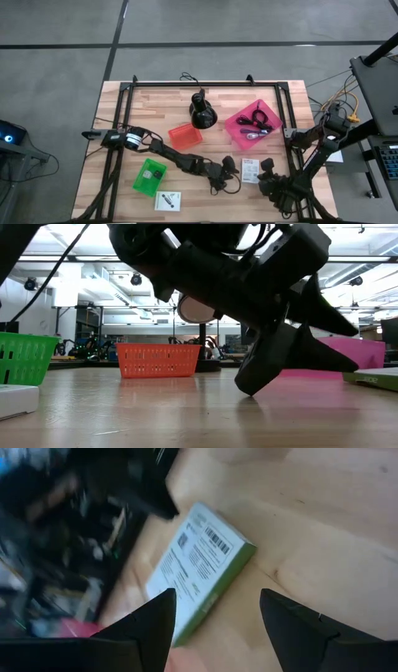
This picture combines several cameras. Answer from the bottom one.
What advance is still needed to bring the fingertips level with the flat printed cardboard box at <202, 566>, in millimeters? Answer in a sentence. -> Moving straight along its axis, the tool tip reaches the level of the flat printed cardboard box at <202, 566> after 59 millimeters.
